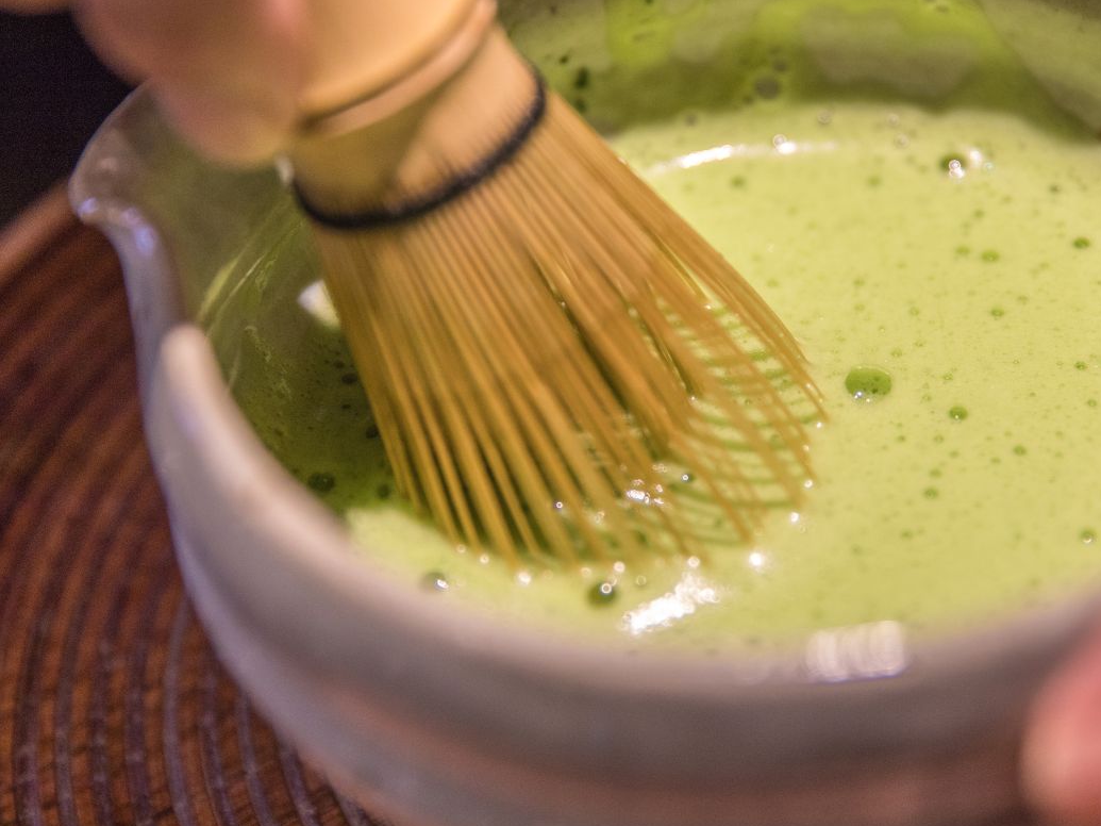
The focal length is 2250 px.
The depth of the black thread binding on whisk near (444, 190) is 24.8cm.
In the real world, the longest dimension of the black thread binding on whisk near (444, 190) is about 2.8cm.
